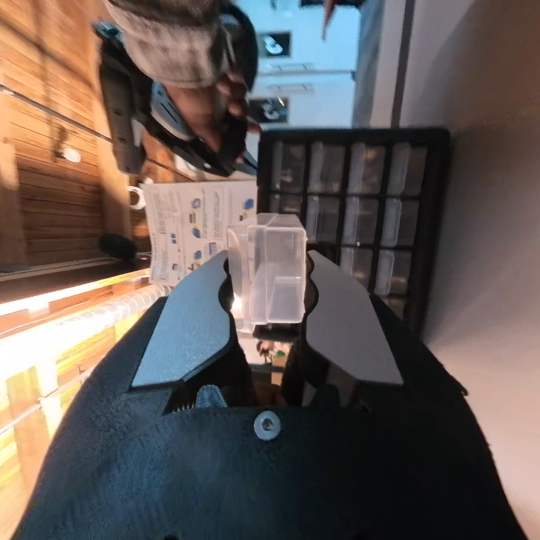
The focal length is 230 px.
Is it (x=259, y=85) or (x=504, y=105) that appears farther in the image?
(x=259, y=85)

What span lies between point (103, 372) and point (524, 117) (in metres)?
0.295

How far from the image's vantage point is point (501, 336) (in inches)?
6.89

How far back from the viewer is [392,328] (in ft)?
0.254

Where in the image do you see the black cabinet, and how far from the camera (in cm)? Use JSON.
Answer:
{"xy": [438, 187], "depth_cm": 25.4}

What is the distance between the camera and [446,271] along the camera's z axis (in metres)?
0.246

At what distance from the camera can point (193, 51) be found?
153 mm

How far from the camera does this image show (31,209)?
222.4cm

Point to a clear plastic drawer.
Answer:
[273,269]

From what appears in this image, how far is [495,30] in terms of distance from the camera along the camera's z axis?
20.1cm

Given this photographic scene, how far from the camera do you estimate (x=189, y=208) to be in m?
0.588

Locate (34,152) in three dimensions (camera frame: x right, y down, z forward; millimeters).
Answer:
(-2297, -1148, 2209)

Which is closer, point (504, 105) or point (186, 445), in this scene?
point (186, 445)

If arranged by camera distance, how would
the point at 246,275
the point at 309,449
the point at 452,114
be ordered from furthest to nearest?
1. the point at 452,114
2. the point at 246,275
3. the point at 309,449

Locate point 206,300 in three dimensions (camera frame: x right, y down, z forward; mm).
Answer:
(-25, 12, 89)

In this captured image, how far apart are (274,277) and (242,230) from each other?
29 millimetres

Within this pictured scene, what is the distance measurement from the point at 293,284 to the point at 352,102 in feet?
17.255

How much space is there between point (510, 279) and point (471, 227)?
6.5cm

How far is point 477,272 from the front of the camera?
20.3 cm
